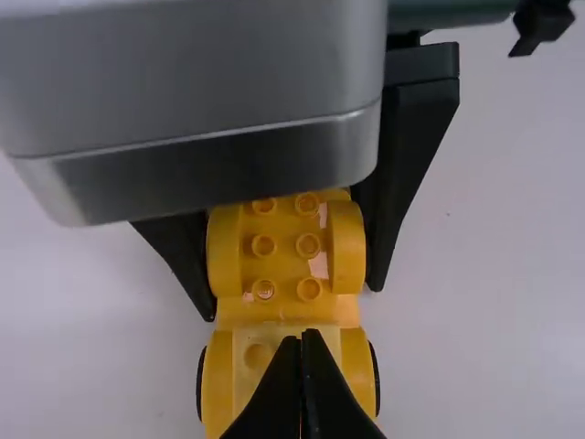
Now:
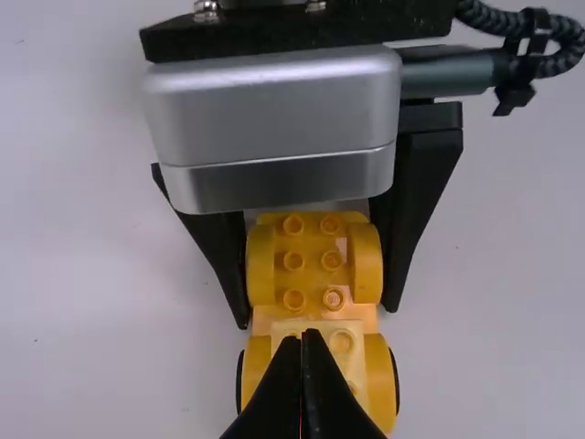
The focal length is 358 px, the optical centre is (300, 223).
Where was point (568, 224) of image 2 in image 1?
[562, 185]
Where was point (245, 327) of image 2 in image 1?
[211, 320]
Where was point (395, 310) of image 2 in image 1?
[380, 289]
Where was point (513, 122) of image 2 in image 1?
[504, 71]
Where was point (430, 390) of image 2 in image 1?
[418, 374]
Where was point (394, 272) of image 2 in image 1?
[378, 253]
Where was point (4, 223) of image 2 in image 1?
out of view
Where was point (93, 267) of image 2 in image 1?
[31, 262]
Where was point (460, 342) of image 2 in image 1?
[448, 321]
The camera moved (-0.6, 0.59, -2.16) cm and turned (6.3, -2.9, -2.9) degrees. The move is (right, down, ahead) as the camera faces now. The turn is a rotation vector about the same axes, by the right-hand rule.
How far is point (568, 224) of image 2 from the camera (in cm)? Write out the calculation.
In image 1: (562, 185)
Lens distortion: small
Corrected for the turn = (562, 185) rotated by (-6.3, 2.9, 2.9) degrees = (591, 238)
Disparity in x = 591 - 568 = 23 px
Pixels from centre = 591 - 300 = 291 px
Depth = (focal length * move right - pixels from centre * move ahead) / disparity = (358 * (-0.6) - 291 * (-2.16)) / 23 = (-214.8 - (-628.56)) / 23 = 413.76 / 23 = 18.0 cm
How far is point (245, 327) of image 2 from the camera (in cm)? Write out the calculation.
In image 1: (211, 320)
Lens distortion: small
Corrected for the turn = (211, 320) rotated by (-6.3, 2.9, 2.9) degrees = (221, 358)
Disparity in y = 358 - 327 = 31 px
Pixels from centre = 358 - 223 = 135 px
Depth = (focal length * move down - pixels from centre * move ahead) / disparity = (358 * 0.59 - 135 * (-2.16)) / 31 = (211.22 - (-291.6)) / 31 = 502.82 / 31 = 16.2 cm
